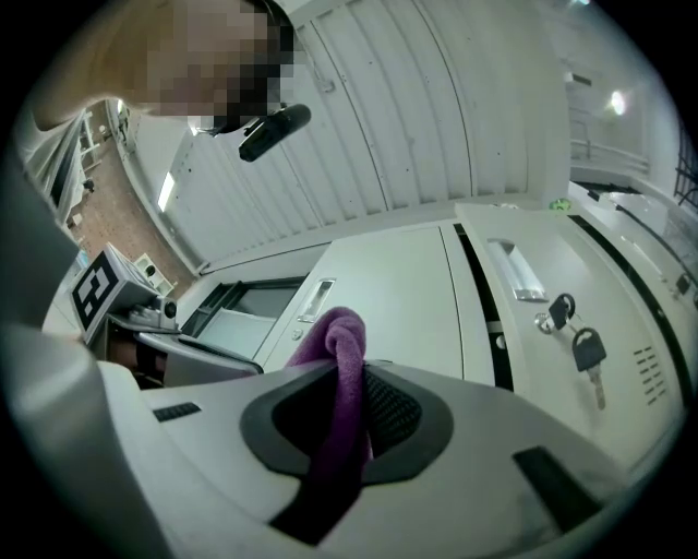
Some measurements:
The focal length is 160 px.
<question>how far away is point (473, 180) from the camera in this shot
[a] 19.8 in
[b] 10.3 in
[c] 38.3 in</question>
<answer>[c]</answer>
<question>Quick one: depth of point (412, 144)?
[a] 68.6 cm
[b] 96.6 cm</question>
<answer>[b]</answer>
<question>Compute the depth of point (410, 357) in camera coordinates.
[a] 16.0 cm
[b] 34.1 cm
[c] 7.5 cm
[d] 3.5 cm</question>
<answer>[a]</answer>
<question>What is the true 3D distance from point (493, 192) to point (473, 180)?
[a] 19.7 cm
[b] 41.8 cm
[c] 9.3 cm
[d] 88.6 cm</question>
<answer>[a]</answer>
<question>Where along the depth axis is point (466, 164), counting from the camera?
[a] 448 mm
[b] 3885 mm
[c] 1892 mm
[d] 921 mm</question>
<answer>[d]</answer>
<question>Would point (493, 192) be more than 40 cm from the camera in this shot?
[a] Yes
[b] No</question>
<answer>[a]</answer>
